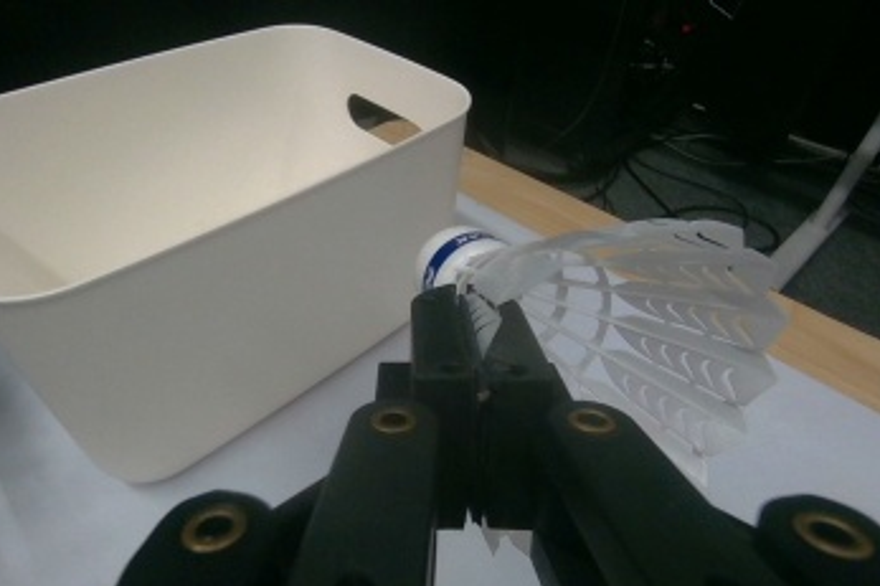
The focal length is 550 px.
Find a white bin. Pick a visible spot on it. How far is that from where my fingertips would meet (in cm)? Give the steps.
Where the fingertips would meet: pixel (448, 335), depth ≈ 11.2 cm
White bin: pixel (168, 221), depth ≈ 39.7 cm
Ahead = object depth - fingertip depth = 39.7 - 11.2 = 28.5 cm
Right of the fingertips ≈ -17.9 cm
Down from the fingertips ≈ -6.5 cm
Straight-line distance = √(ahead² + right² + down²) = √(28.5² + (-17.9)² + (-6.5)²) = 34.3 cm
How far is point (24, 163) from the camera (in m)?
0.31
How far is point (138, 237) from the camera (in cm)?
38.6
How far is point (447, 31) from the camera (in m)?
1.45
